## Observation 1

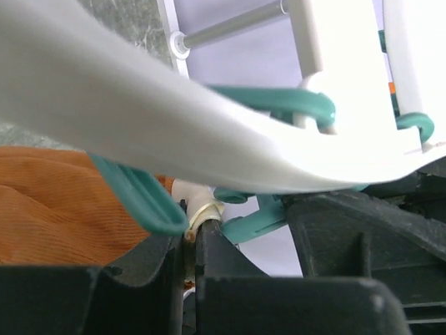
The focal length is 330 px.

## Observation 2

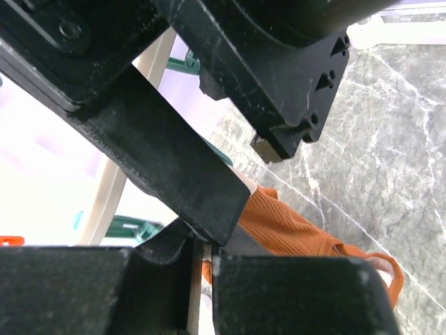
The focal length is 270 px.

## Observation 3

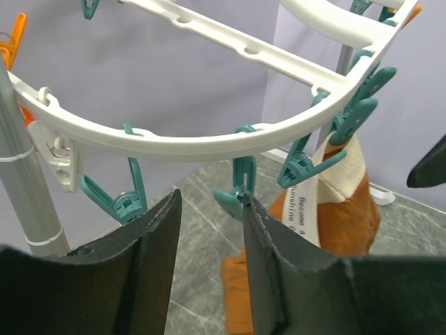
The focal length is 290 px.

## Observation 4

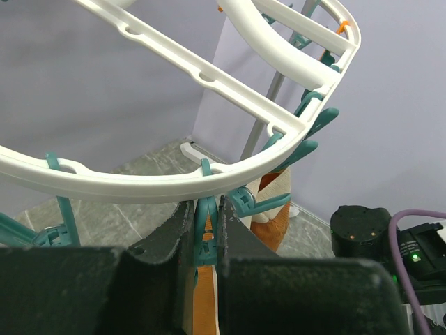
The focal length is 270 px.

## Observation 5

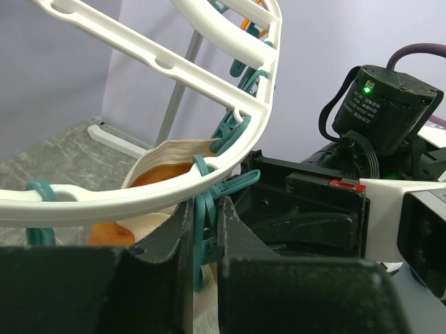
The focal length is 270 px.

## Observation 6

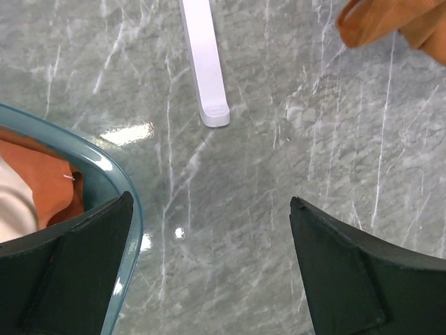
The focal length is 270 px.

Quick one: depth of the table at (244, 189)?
Roughly 33.3 centimetres.
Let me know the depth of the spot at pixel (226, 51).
Roughly 31.9 centimetres.
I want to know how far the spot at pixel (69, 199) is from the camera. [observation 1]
Roughly 19.6 centimetres.
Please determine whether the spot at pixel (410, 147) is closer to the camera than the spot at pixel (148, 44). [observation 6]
No.
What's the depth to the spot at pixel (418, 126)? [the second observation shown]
Roughly 41.2 centimetres.
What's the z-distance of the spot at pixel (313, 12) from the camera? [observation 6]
Roughly 34.0 centimetres.
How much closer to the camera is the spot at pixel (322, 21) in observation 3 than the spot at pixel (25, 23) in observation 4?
12.1 centimetres.
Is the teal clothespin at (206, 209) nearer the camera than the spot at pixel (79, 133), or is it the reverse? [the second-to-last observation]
The teal clothespin at (206, 209).
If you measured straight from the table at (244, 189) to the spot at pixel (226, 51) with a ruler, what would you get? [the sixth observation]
Roughly 16.4 centimetres.
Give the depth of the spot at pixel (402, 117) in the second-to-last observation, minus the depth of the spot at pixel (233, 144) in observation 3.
4.6 centimetres.
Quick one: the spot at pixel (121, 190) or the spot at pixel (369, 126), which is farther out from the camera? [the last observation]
The spot at pixel (369, 126).
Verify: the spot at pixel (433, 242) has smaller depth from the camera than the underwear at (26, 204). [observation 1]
Yes.
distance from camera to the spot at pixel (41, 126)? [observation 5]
Roughly 60.0 centimetres.
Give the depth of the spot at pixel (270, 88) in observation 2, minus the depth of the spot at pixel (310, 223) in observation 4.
-66.4 centimetres.
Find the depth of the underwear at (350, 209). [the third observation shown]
Roughly 26.0 centimetres.
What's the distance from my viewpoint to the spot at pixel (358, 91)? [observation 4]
Roughly 64.6 centimetres.
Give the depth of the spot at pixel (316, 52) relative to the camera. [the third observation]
Roughly 72.9 centimetres.
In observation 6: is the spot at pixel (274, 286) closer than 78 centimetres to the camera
Yes.
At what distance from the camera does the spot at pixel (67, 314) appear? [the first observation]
Roughly 3.1 centimetres.
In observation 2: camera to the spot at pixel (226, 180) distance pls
Roughly 8.4 centimetres.
